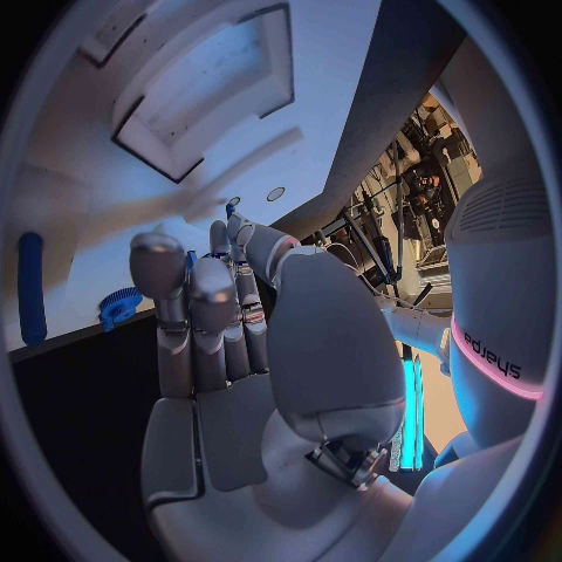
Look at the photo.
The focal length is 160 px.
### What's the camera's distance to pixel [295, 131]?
10.2 cm

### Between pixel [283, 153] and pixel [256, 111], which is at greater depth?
pixel [283, 153]

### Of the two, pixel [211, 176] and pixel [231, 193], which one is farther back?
pixel [231, 193]

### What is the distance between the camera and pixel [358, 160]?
21.2 cm

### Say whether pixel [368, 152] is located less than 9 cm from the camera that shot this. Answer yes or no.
no

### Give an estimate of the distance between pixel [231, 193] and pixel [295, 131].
6.8 cm

